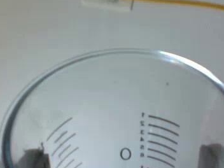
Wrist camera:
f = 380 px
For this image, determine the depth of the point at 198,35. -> Around 0.876 m.
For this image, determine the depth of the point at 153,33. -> Around 0.873 m.
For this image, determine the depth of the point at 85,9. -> Around 0.846 m.
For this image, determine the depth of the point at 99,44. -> Around 0.873 m.
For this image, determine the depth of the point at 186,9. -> Around 0.856 m.
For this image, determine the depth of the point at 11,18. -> Around 0.846 m.
